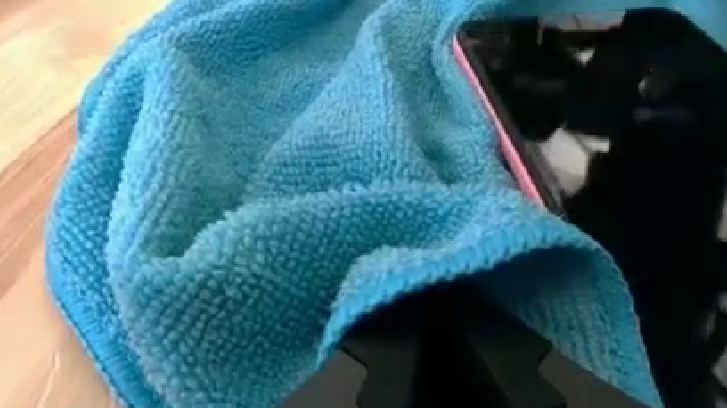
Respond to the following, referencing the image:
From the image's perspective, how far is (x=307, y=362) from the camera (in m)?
0.100

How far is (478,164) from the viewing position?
0.437 ft

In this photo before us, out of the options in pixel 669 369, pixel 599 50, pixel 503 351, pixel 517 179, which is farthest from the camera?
pixel 599 50

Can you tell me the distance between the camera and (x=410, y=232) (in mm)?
100

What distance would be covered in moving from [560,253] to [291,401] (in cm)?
5.0

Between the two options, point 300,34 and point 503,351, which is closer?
point 503,351

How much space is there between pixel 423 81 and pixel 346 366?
109 millimetres

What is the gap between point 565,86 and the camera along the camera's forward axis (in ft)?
0.489

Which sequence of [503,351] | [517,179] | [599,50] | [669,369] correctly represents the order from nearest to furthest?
[503,351], [669,369], [517,179], [599,50]

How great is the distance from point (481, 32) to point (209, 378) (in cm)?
12.2

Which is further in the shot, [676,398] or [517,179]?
[517,179]

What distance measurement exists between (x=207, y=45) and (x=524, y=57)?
3.51 inches

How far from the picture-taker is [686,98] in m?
0.143

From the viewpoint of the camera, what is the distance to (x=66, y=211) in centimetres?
13.0

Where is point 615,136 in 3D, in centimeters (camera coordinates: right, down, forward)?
(6.0, -1.6, 13.5)

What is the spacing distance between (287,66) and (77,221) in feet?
0.250

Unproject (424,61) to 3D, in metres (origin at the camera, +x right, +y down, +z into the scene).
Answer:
(0.018, -0.041, 0.167)

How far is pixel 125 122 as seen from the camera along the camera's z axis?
14.1 cm

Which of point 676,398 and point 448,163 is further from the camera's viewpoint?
point 448,163

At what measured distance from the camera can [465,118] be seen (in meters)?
0.148

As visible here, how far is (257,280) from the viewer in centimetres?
9.7

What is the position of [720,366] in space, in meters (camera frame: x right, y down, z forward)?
(0.060, 0.027, 0.095)
